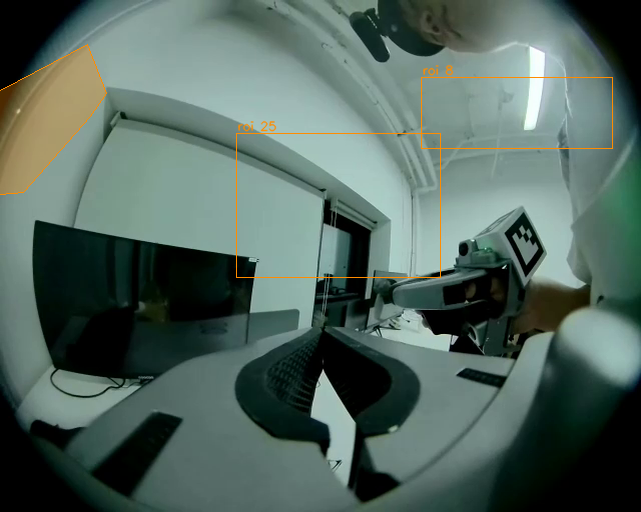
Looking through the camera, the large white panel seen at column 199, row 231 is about 0.552 meters away.
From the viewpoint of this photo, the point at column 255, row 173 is 0.716 meters away.
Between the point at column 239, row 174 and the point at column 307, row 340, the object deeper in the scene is the point at column 239, row 174.
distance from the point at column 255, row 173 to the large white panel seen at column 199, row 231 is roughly 0.416 meters
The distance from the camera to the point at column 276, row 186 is 0.807 meters.
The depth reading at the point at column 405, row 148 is 1.586 meters.
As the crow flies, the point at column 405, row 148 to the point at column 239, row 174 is 2.025 meters.
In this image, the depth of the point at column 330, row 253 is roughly 1.381 meters.
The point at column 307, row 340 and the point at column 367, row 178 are 1.436 meters apart.
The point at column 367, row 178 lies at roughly 1.241 meters from the camera.
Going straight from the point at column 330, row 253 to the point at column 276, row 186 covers 0.765 meters.
